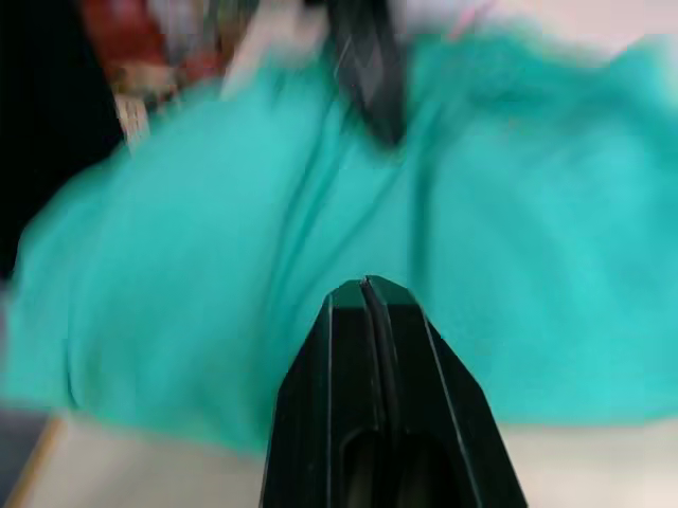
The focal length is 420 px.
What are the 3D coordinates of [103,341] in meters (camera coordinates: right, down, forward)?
(-0.066, 0.025, 0.114)

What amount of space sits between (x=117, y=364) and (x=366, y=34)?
146 millimetres

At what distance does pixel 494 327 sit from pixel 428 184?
0.059 meters

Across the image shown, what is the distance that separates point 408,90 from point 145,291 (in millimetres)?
129

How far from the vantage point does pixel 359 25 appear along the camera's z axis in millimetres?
163

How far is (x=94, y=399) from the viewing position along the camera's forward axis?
11.1cm

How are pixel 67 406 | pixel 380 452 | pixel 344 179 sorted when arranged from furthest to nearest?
1. pixel 344 179
2. pixel 67 406
3. pixel 380 452

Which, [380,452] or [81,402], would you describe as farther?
[81,402]

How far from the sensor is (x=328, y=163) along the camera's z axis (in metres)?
0.157

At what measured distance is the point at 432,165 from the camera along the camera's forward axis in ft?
0.514

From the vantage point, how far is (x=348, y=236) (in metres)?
0.140

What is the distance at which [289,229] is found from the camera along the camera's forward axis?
140 mm

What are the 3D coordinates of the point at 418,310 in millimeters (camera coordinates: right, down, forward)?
(14, 11, 75)

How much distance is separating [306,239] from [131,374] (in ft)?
0.212

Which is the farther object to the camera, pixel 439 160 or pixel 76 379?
pixel 439 160

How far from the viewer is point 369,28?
0.163 meters

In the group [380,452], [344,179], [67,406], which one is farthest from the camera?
[344,179]

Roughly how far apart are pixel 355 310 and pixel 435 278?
61 millimetres

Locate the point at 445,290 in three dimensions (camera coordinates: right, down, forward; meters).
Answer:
(0.032, 0.012, 0.125)

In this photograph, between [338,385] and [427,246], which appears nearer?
[338,385]

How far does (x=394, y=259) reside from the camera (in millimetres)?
133

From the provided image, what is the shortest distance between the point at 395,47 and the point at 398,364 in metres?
0.142

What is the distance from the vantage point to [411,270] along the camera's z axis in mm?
131
